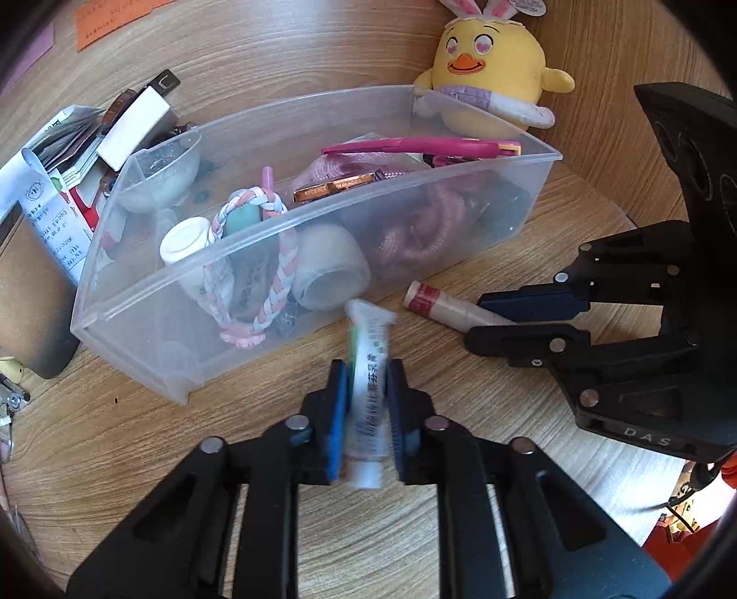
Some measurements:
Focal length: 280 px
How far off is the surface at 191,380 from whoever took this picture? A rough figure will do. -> 11 centimeters.
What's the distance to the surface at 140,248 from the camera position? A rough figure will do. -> 12 centimeters.
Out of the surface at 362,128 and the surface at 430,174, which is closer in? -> The surface at 430,174.
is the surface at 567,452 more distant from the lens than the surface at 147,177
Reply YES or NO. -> NO.
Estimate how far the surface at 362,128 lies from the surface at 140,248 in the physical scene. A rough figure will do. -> 20 centimeters.
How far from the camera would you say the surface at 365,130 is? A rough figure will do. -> 22 centimeters.
